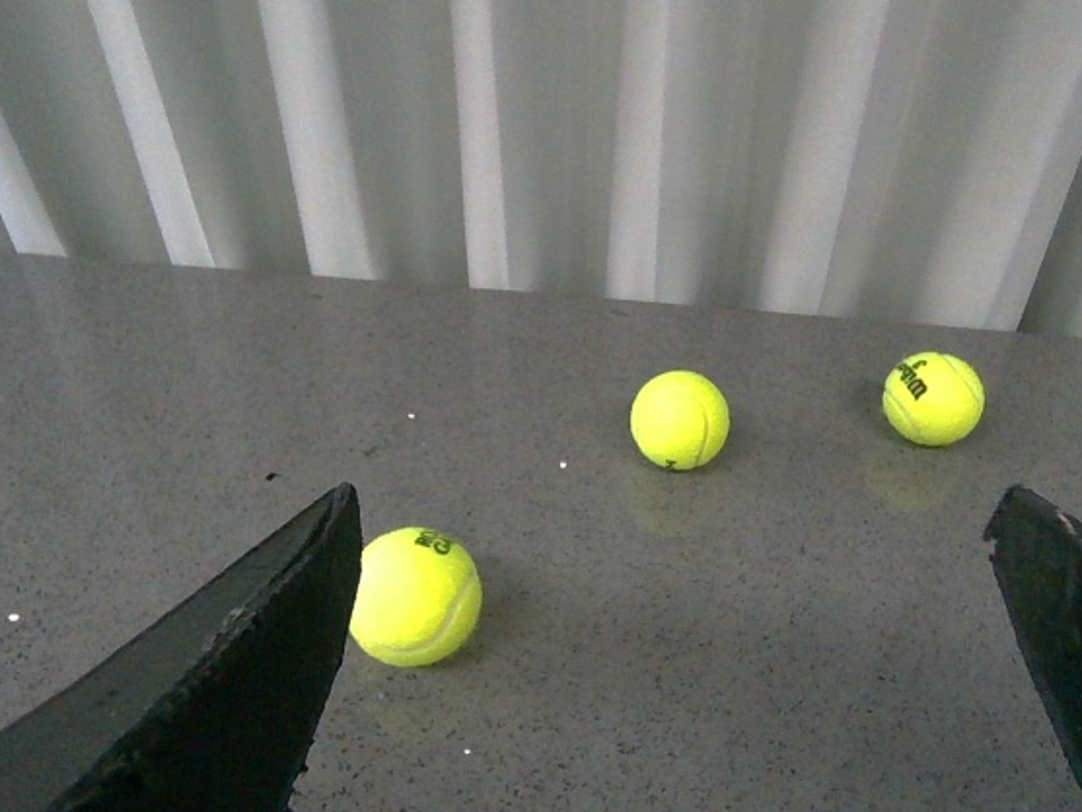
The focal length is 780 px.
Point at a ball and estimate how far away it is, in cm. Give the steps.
Location: (417, 598)
Edges: (406, 666), (430, 529)
Apparent span = sqrt((430 - 406)^2 + (666 - 529)^2) = 139 px
True span: about 6.4 cm
Depth = focal length * true span / apparent span = 780 * 6.4 / 139 = 35.9 cm
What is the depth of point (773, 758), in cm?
35.8
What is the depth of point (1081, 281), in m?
0.710
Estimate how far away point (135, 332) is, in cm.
64.5
